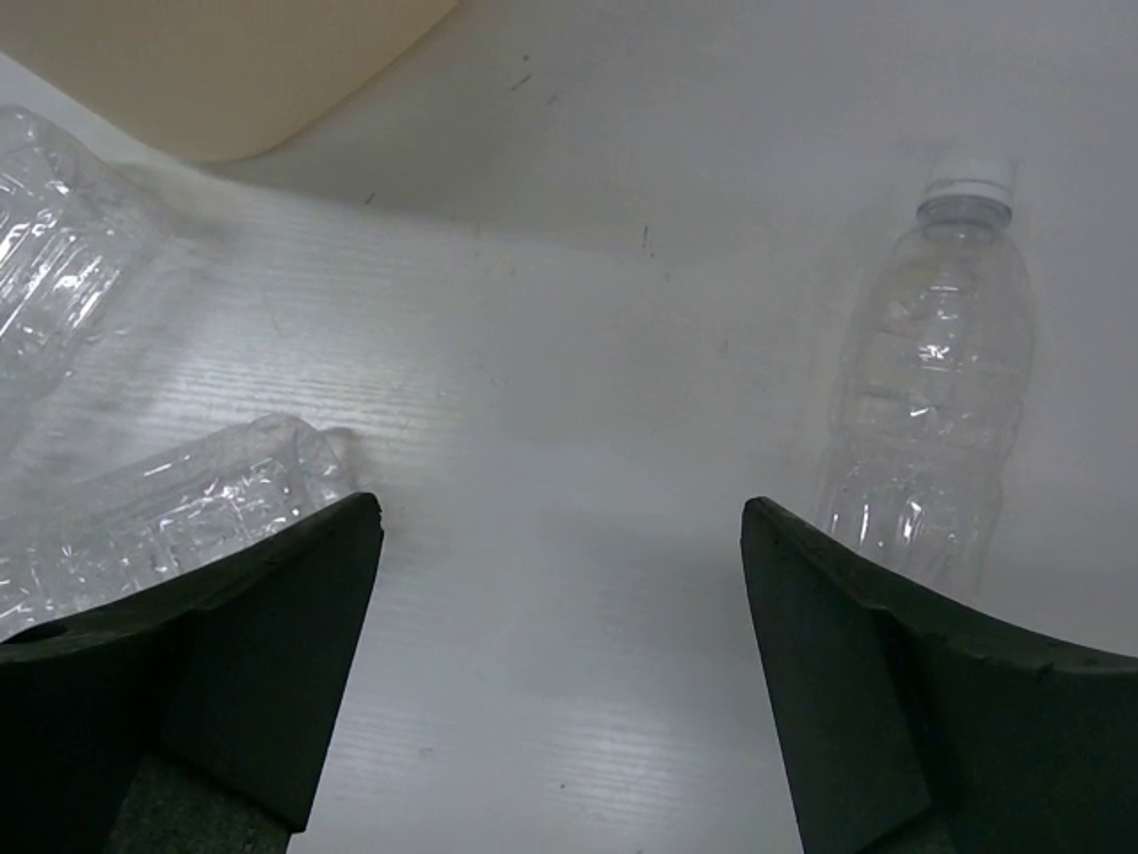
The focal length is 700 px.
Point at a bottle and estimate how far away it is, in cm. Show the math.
Location: (943, 333)
Edges: (847, 349), (1024, 388)
Apparent size = sqrt((1024 - 847)^2 + (388 - 349)^2) = 181 px
Actual size ≈ 7.8 cm
Depth = focal length * actual size / apparent size = 700 * 7.8 / 181 = 30.2 cm
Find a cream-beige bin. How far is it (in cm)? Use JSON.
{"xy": [207, 79], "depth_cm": 23.4}
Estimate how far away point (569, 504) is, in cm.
28.5
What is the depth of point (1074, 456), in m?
0.291
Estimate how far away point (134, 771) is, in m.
0.070
